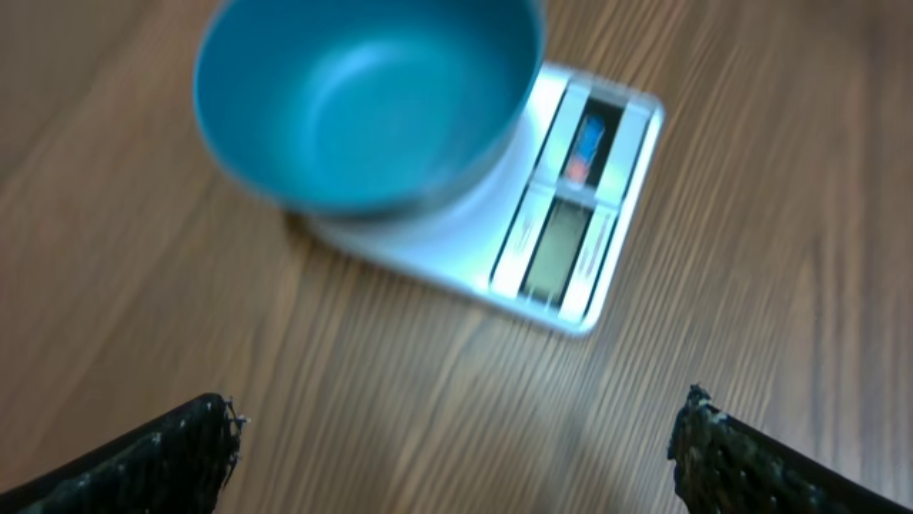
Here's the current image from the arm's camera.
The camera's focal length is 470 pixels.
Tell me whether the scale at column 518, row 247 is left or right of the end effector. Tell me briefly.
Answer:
Right.
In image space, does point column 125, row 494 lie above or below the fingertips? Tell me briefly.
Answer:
Point column 125, row 494 appears below the fingertips in the camera image.
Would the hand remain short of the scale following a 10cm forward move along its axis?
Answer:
yes
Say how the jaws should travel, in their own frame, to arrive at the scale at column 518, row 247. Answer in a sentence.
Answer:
It's 3.4cm right, 3.6cm down and 16.3cm forward.
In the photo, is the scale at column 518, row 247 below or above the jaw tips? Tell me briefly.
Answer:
The scale at column 518, row 247 appears above the jaw tips in the photo.
